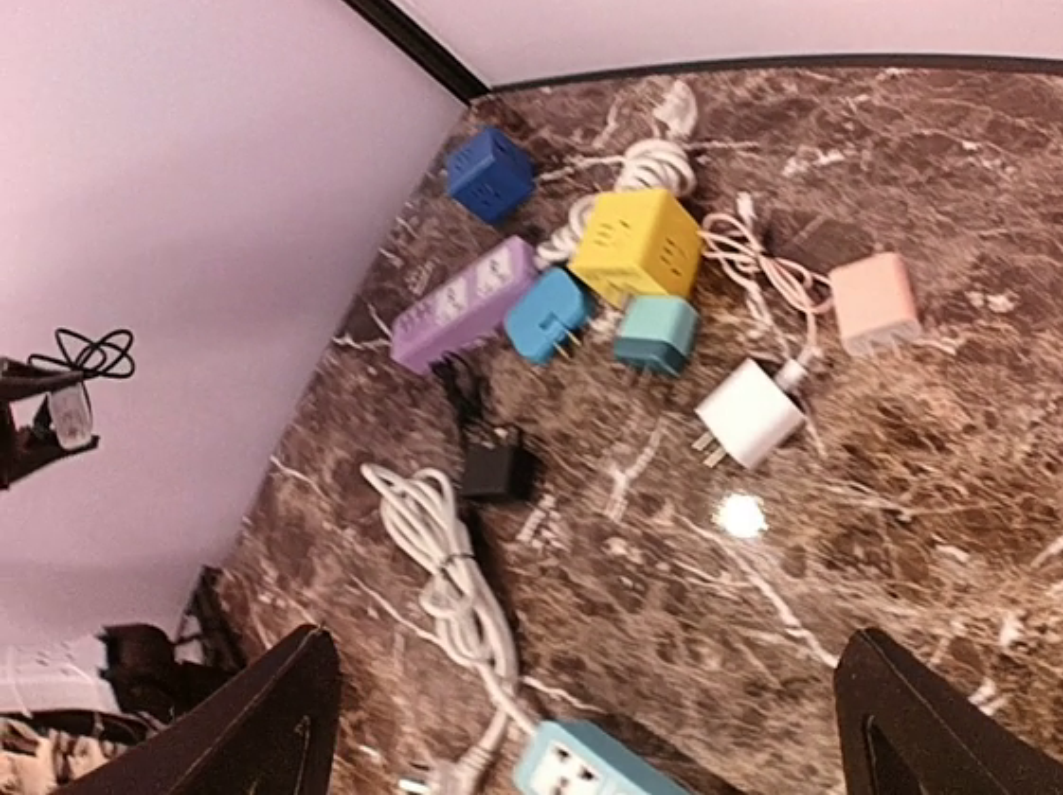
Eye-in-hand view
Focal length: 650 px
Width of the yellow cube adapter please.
82 mm.
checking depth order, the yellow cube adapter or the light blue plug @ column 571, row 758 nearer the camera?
The light blue plug.
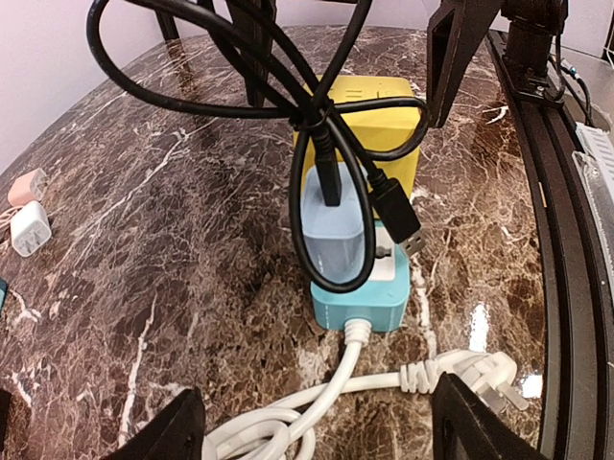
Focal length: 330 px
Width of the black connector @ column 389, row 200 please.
14 mm.
